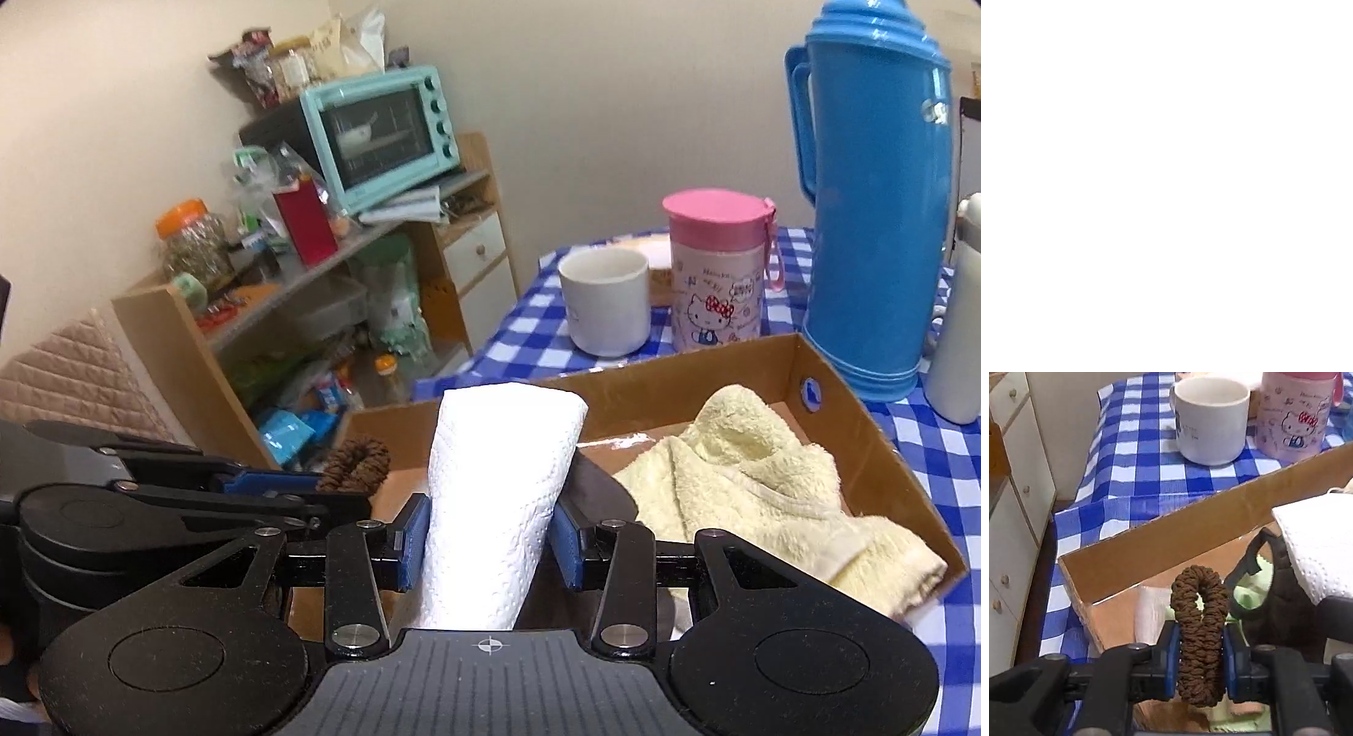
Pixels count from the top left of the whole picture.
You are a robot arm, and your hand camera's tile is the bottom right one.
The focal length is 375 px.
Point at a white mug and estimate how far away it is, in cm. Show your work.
Position in the image: (1210, 420)
Edges: (1174, 417), (1247, 424)
Span in pixels = √((1247 - 1174)² + (424 - 417)²) = 73 px
Physical span ≈ 7.8 cm
Distance from the camera = focal length × physical span / span in pixels = 375 × 7.8 / 73 = 40.1 cm
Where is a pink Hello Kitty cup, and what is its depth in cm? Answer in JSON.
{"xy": [1296, 397], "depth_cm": 37.3}
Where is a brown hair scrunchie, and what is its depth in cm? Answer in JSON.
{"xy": [1201, 623], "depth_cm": 14.6}
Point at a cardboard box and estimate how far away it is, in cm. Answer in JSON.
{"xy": [1163, 527], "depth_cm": 27.5}
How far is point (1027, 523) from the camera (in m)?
1.051
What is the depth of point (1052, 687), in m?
0.078
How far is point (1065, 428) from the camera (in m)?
1.173
